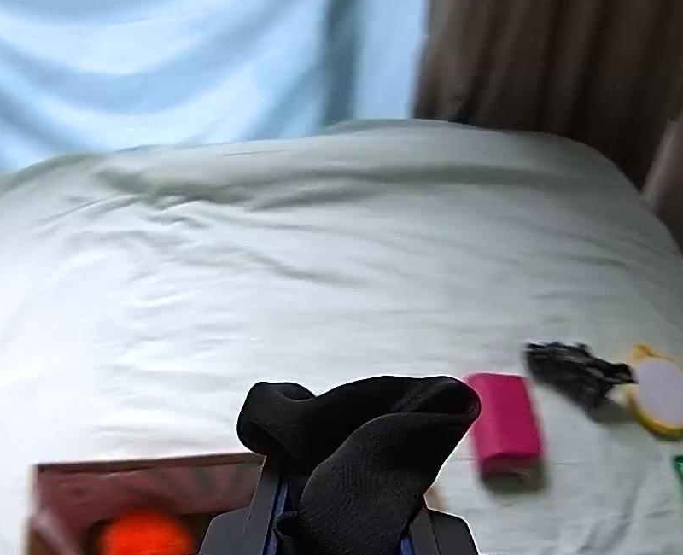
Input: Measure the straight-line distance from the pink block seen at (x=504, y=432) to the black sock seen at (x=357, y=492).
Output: Roughly 42 centimeters.
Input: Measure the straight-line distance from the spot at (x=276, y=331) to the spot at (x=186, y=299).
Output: Roughly 12 centimeters.
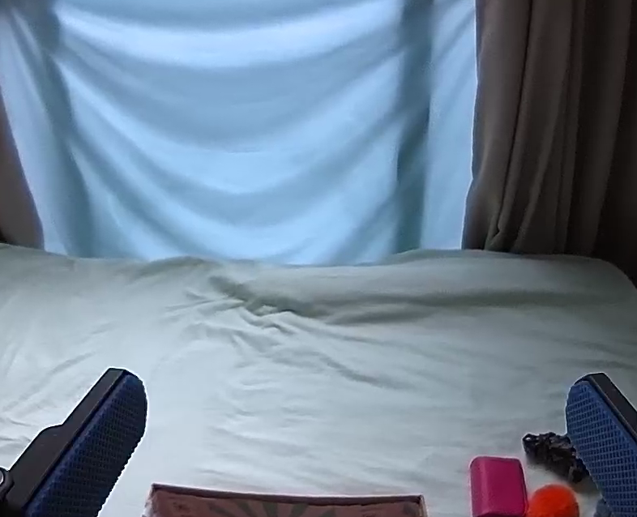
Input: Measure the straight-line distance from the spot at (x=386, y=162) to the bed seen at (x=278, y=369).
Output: Roughly 58 centimeters.
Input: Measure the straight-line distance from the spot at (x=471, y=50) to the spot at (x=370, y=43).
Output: Roughly 22 centimeters.
